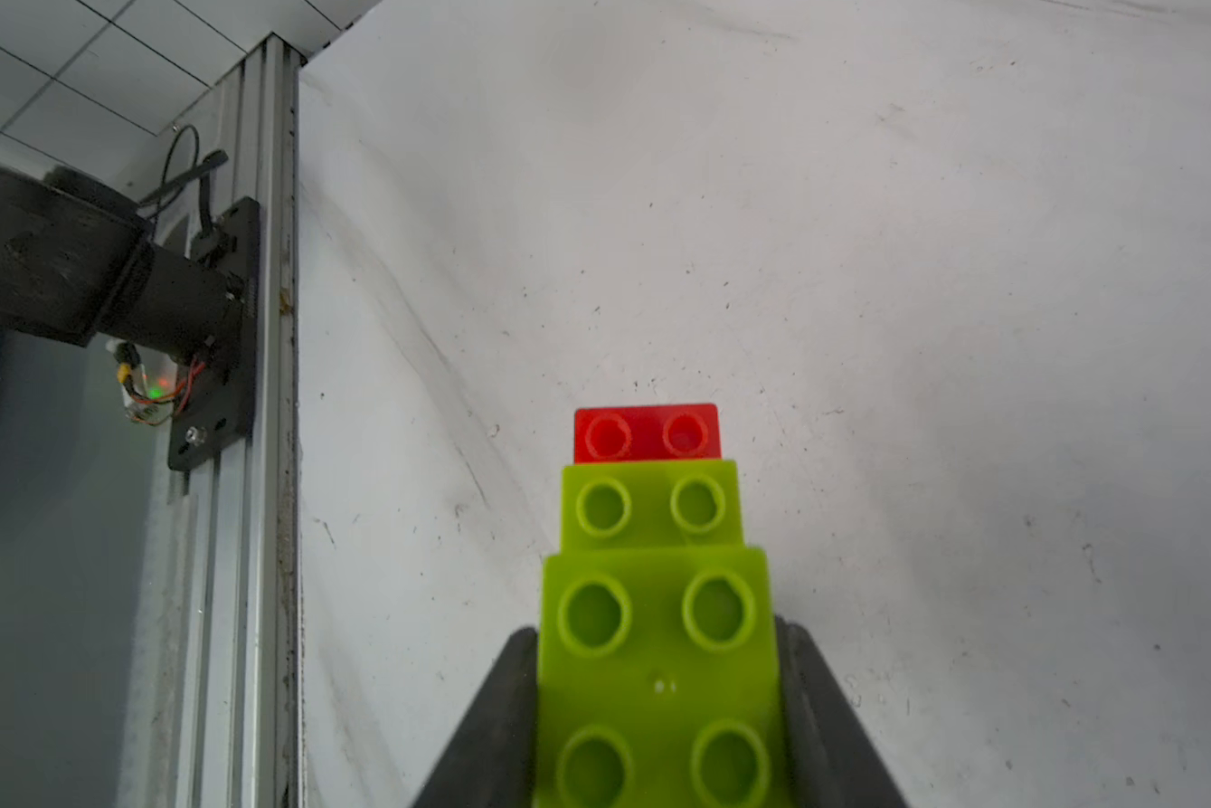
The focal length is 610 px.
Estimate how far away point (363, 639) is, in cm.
29.6
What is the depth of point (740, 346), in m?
0.266
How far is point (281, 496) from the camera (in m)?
0.361
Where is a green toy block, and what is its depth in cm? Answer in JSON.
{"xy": [629, 504], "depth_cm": 11.4}
